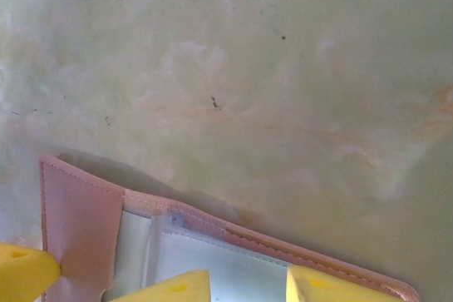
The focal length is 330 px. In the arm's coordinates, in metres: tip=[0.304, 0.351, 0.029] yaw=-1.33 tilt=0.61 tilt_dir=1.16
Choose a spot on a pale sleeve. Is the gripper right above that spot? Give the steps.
Pale sleeve: pixel (248, 272)
Where the gripper would land: (268, 265)
Gap right in the image ~ -0.007 m
Gap up in the image ~ -0.003 m
Image right, in the arm's axes = (cos(yaw), sin(yaw)) = (cos(-1.33), sin(-1.33)) = (0.238, -0.971)
Image up, in the arm's axes = (-sin(yaw), cos(yaw)) = (0.971, 0.238)
Move = gap right * image right + gap up * image up = -0.007 * (0.238, -0.971) + (-0.003) * (0.971, 0.238) = (-0.005, 0.006) m
New position = tip + move = (0.304, 0.351) + (-0.005, 0.006) = (0.299, 0.357) m
Distance to move = sqrt((-0.005)**2 + 0.006**2) = 0.008 m
Lined up (within 0.02 m)? 0.008 < 0.02, so yes
